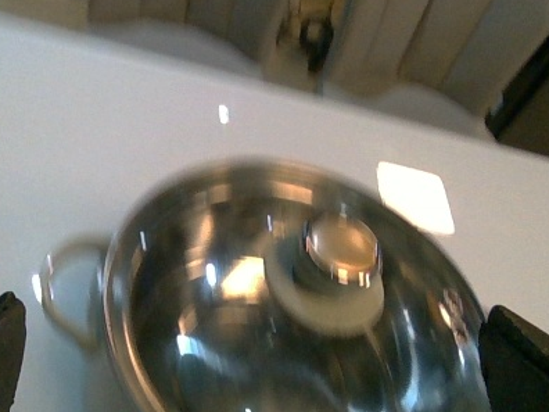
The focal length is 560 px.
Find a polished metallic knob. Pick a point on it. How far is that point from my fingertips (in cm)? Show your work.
Where the fingertips would meet: at (248, 318), depth: about 10.2 cm
Polished metallic knob: at (341, 244), depth: about 29.1 cm
Forward = object depth - fingertip depth = 29.1 - 10.2 = 18.9 cm
Right of the fingertips: about 6.6 cm
Down from the fingertips: about 0.1 cm
Distance = sqrt(forward^2 + right^2 + down^2) = sqrt(18.9^2 + 6.6^2 + 0.1^2) = 20.0 cm
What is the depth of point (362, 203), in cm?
39.6
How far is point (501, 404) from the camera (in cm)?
9.4
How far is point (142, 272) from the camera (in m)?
0.328
